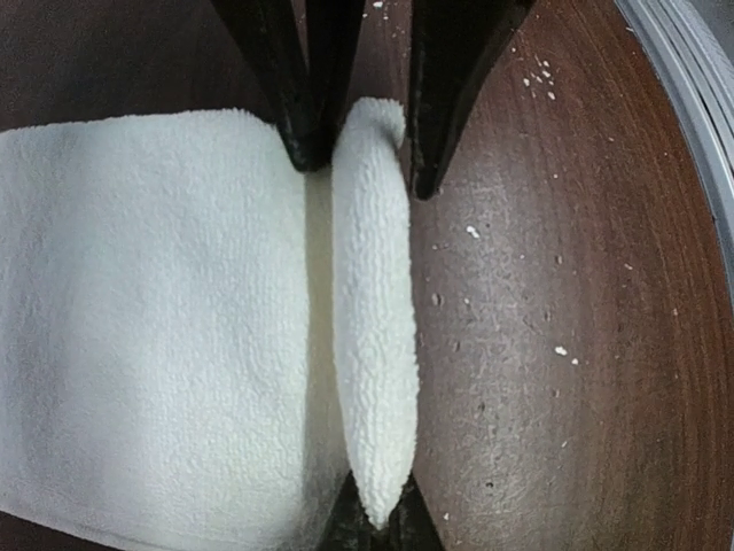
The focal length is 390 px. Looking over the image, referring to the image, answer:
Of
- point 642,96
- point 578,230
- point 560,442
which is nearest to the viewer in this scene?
point 560,442

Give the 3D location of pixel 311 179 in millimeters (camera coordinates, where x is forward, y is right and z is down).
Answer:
(108, -19, -31)

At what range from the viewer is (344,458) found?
9.3 cm

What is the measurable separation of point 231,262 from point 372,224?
0.040 m

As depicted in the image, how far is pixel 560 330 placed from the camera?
122 millimetres

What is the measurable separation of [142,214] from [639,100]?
245 mm

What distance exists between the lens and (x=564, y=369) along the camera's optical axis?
0.119 meters

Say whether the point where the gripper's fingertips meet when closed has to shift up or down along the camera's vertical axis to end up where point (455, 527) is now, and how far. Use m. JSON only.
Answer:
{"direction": "down", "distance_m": 0.020}

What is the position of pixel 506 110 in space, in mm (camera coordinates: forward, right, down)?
(143, 54, -73)

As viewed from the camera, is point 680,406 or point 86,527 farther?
point 680,406

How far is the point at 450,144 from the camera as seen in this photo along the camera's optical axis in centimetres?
8.4

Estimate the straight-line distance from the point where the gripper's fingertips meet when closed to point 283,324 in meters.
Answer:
0.050

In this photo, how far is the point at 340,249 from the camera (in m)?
0.091

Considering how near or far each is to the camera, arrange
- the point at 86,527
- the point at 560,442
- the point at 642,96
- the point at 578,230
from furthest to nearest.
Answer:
the point at 642,96, the point at 578,230, the point at 560,442, the point at 86,527

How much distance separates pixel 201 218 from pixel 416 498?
90 millimetres

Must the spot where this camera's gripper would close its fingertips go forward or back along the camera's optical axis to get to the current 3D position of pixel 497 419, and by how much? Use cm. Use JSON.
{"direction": "forward", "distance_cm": 1.8}

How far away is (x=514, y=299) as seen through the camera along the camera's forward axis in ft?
0.399

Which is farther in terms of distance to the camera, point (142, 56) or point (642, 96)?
point (642, 96)

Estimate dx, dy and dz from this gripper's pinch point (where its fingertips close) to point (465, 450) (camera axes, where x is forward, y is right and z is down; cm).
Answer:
(1.4, 2.5, -0.4)

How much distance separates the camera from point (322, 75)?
103 millimetres

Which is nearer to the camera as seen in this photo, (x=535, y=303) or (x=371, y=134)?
(x=371, y=134)

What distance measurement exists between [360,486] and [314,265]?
57 mm

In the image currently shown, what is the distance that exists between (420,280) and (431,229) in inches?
0.71

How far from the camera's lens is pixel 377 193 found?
0.089 m

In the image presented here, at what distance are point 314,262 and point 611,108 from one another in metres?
0.172

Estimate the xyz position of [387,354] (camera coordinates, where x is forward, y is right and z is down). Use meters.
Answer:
(0.080, 0.002, 0.014)

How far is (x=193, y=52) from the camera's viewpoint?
12.7 centimetres
